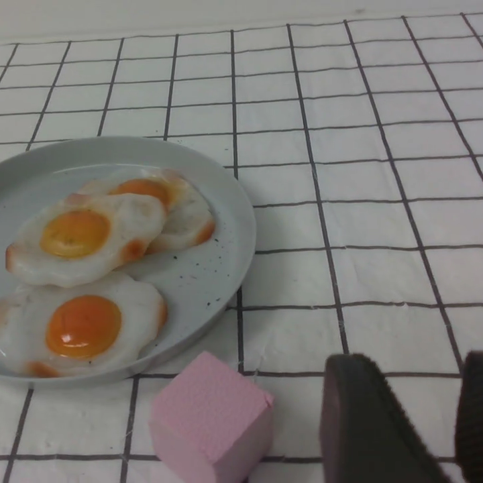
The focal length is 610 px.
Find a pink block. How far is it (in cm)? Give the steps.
Pixel: (211, 410)
Edges: (164, 388), (257, 462)
Apparent span = sqrt((257 - 164)^2 + (462 - 388)^2) = 119 px
True span: about 4.6 cm
Distance = focal length * true span / apparent span = 610 * 4.6 / 119 = 23.6 cm
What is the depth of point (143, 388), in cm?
27.4
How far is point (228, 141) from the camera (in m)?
0.41
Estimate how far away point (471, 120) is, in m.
0.40
